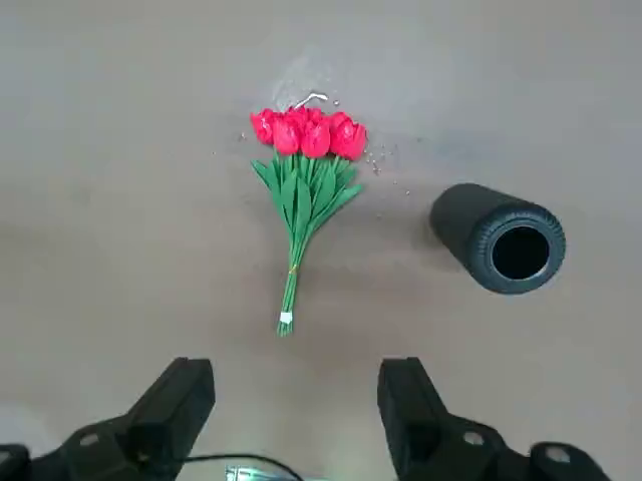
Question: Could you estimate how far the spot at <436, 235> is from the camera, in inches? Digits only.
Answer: 22

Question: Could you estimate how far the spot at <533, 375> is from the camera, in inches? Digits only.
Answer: 24

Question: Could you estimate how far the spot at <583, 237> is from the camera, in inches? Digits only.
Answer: 22

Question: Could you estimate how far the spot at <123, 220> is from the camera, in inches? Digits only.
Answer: 23

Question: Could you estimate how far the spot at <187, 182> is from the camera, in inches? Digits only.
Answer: 22

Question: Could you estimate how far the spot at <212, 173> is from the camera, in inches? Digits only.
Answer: 22

